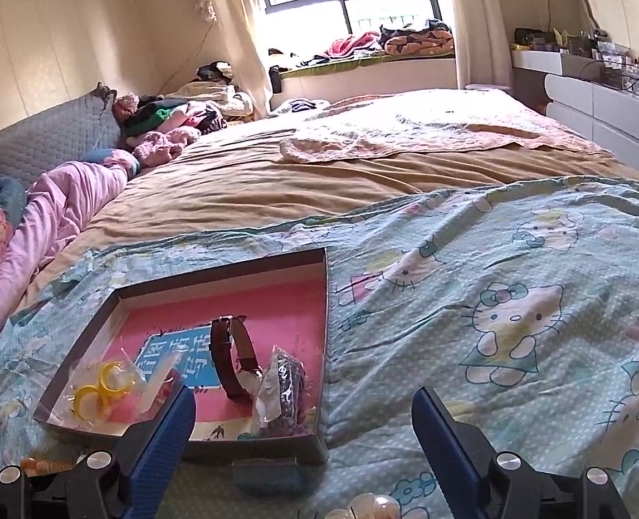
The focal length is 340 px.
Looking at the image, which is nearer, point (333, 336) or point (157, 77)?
point (333, 336)

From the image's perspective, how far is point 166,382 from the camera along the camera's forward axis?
0.273 metres

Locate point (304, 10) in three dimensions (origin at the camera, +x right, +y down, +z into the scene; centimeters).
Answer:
(-10.9, -247.6, 271.8)

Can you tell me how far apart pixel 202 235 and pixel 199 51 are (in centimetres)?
267.7

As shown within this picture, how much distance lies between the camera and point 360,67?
2.489 metres

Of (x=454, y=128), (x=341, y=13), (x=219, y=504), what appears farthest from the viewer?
(x=341, y=13)

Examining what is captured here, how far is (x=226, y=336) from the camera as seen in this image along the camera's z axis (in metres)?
0.237

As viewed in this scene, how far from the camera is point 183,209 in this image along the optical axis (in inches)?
30.04

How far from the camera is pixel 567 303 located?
0.851 ft

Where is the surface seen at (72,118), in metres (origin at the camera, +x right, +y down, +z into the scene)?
(-1.453, -0.915, 1.535)

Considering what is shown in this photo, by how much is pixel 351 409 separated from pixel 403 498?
0.262ft

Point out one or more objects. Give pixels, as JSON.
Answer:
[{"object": "tray", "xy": [320, 321]}]

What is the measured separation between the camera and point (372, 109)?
1281 mm

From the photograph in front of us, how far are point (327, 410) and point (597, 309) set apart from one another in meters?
0.268

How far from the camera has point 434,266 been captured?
1.166 feet

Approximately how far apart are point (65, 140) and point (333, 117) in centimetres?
150.2

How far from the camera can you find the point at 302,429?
0.683 feet

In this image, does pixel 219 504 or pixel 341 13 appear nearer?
pixel 219 504
